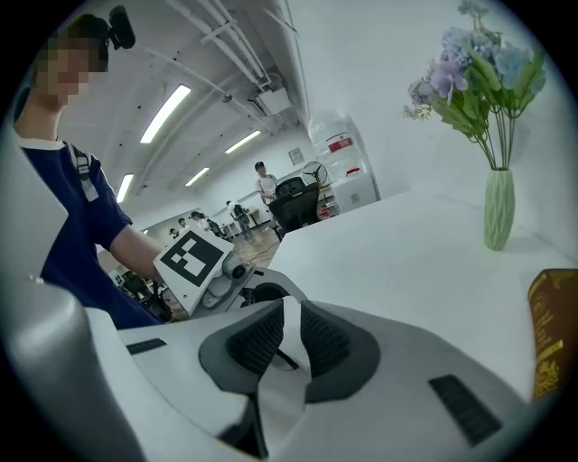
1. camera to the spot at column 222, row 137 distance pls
4.01m
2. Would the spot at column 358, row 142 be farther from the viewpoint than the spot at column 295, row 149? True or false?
false
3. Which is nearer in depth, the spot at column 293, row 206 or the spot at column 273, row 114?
the spot at column 293, row 206
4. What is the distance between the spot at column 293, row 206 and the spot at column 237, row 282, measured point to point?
1.24m
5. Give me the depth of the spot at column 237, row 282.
0.16m
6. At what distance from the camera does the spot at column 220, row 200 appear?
5.71m
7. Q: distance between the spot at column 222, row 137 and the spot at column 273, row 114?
2.32m
